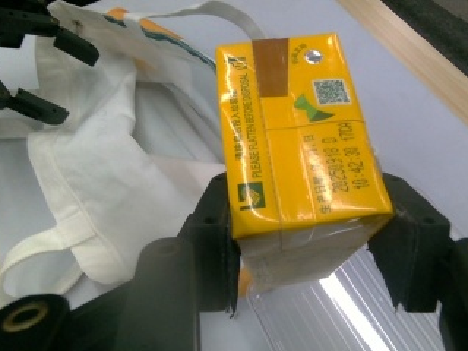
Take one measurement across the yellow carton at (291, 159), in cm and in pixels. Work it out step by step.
True size ≈ 3.8 cm
Opposite edges: (227, 169), (370, 147)
Apparent size = √((370 − 227)² + (169 − 147)²) = 145 px
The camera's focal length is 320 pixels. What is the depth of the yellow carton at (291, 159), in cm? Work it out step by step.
Distance = focal length × true size / apparent size = 320 × 3.8 / 145 = 8.4 cm
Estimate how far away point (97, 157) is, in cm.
27.0
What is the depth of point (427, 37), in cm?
132.6
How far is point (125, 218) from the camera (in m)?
0.277
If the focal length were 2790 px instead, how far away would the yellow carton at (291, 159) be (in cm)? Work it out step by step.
Distance = focal length × true size / apparent size = 2790 × 3.8 / 145 = 73.1 cm
